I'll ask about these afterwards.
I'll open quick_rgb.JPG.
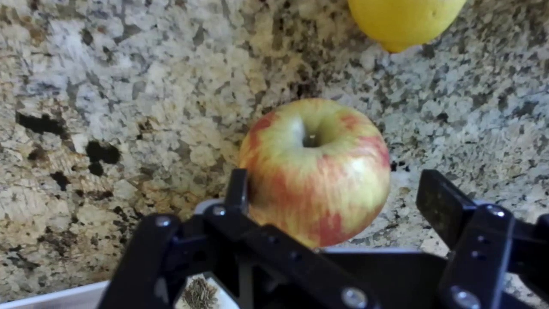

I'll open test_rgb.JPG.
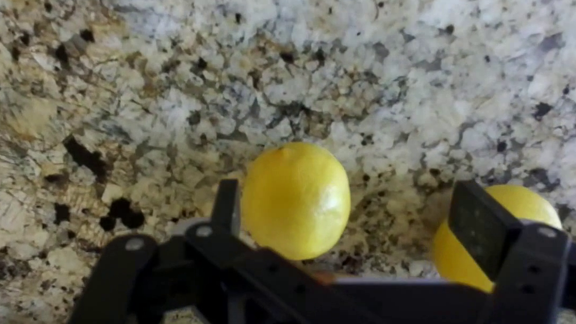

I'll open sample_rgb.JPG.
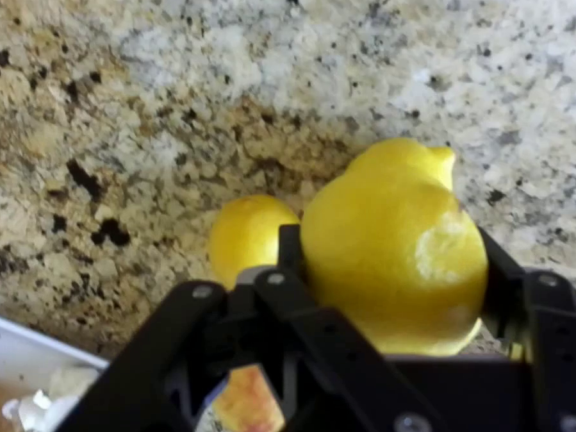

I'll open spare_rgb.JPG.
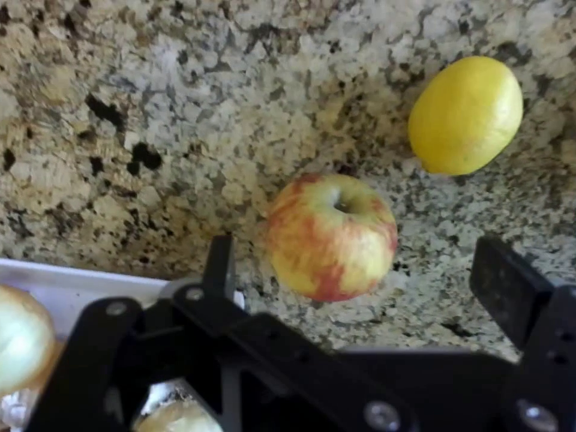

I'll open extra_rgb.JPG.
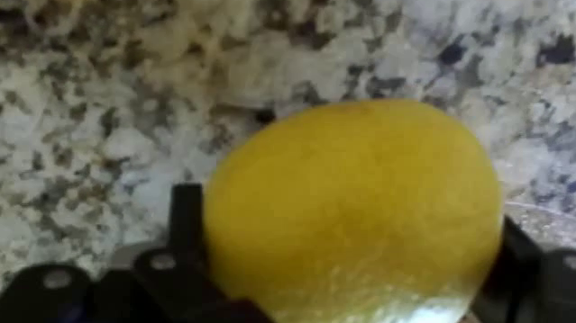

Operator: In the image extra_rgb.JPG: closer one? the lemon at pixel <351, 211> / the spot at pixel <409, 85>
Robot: The lemon at pixel <351, 211>.
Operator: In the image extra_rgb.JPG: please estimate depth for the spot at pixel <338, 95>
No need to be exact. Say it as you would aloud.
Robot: Eighteen centimetres.
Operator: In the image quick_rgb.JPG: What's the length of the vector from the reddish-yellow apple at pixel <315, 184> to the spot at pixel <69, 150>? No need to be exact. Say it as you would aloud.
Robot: Eighteen centimetres.
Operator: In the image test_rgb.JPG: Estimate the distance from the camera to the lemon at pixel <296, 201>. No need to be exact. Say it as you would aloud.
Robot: Eighteen centimetres.
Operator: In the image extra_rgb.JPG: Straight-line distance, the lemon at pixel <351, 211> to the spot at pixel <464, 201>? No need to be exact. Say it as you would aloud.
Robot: Two centimetres.
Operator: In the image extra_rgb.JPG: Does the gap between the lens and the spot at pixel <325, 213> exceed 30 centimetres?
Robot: No.
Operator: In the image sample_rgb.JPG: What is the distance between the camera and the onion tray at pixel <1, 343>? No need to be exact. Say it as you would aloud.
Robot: Thirty-seven centimetres.
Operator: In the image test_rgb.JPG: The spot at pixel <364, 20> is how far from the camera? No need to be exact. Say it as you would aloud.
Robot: Twenty-one centimetres.
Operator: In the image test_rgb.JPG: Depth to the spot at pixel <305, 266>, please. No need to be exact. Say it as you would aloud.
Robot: Twenty-five centimetres.
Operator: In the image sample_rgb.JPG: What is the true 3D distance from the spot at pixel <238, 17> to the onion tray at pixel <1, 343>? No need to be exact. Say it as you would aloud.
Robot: Thirty centimetres.
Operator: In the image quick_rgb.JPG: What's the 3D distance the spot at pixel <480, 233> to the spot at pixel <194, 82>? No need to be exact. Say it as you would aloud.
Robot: Seventeen centimetres.
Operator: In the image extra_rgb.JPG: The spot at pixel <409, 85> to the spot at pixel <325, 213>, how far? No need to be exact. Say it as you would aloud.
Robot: Eight centimetres.
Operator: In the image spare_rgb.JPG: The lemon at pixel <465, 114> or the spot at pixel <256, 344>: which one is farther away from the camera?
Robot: The lemon at pixel <465, 114>.
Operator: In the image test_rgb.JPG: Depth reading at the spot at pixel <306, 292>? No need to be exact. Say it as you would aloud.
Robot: Eight centimetres.
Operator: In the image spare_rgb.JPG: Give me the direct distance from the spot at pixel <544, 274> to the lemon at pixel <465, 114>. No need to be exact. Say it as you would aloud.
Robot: Seventeen centimetres.
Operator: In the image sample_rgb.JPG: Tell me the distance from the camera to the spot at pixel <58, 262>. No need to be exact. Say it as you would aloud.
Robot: Thirty-four centimetres.
